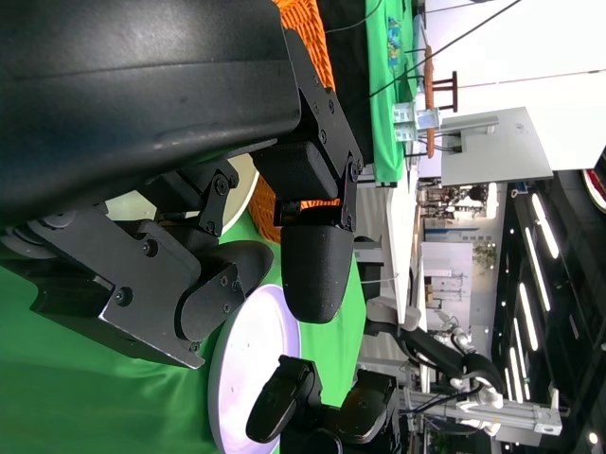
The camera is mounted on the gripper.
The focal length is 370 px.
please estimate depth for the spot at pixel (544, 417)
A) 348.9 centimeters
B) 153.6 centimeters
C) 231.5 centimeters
C

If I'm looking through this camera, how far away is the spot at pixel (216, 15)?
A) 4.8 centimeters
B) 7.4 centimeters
B

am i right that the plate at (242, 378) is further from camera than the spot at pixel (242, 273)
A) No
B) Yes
B

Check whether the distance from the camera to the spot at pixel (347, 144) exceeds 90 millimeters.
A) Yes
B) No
A

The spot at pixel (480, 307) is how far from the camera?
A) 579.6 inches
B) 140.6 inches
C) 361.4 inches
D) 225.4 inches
D

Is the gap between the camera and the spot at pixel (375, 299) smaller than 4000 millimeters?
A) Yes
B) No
A

